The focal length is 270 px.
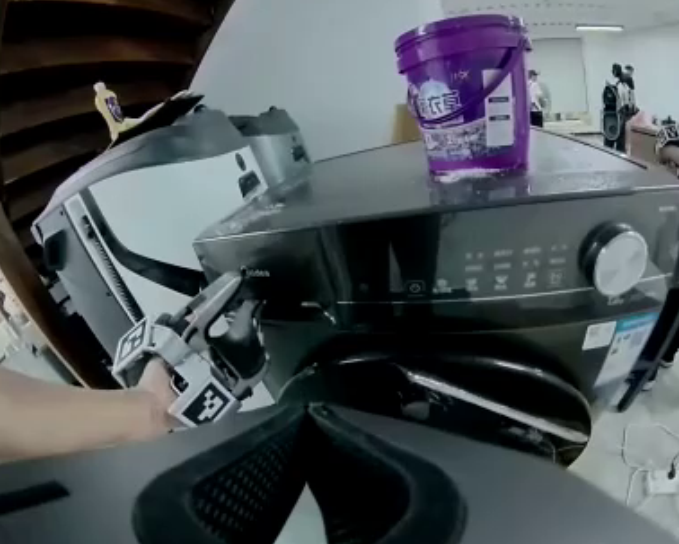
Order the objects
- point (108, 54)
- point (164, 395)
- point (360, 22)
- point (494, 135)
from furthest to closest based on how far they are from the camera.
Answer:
point (360, 22) > point (108, 54) > point (494, 135) > point (164, 395)

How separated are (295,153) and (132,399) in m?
1.310

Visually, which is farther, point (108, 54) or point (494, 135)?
point (108, 54)

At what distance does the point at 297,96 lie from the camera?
1404mm

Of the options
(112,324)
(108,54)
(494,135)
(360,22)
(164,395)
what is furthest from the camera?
(360,22)

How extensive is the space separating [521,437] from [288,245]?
36.1 centimetres

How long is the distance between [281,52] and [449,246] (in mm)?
1661

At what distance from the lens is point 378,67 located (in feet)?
4.200

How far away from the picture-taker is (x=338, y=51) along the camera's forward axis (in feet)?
4.109

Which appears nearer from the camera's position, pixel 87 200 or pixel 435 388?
pixel 435 388

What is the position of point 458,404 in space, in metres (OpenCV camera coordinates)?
(0.134, 0.145, 0.274)

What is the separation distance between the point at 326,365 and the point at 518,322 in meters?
0.215

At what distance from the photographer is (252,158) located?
31.69 inches

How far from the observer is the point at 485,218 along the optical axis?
21.9 centimetres

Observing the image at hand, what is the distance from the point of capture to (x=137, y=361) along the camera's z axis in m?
0.243

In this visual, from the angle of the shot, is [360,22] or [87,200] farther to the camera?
[360,22]

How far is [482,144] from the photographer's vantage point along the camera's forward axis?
0.278 meters

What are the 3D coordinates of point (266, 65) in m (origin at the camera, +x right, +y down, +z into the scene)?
(-0.398, -1.210, 1.325)

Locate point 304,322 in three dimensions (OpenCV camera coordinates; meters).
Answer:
(-0.043, 0.063, 0.336)

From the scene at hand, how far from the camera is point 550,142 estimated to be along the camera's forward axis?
0.388 m

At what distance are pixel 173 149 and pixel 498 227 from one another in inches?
23.74

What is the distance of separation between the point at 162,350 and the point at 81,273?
626mm

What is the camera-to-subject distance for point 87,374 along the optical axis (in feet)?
3.578
